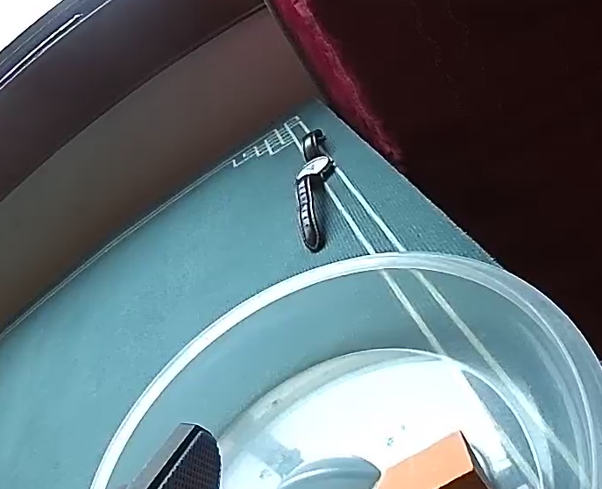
Operator: What distance separates pixel (x=593, y=88) from pixel (x=362, y=91) in meters? Digits only.
Robot: 0.206
Operator: Does pixel (x=41, y=255) fall at a range of less than 2 metres from the camera?
Robot: yes
Operator: Please determine whether pixel (x=330, y=442) is closer to the camera than pixel (x=339, y=130).
Robot: yes
Operator: For pixel (x=342, y=109) and pixel (x=593, y=88), which is farther from the camera?
Robot: pixel (x=342, y=109)
Operator: In the actual world, pixel (x=41, y=255) is how far from pixel (x=339, y=130) in meters? Digits only.
Robot: 0.445
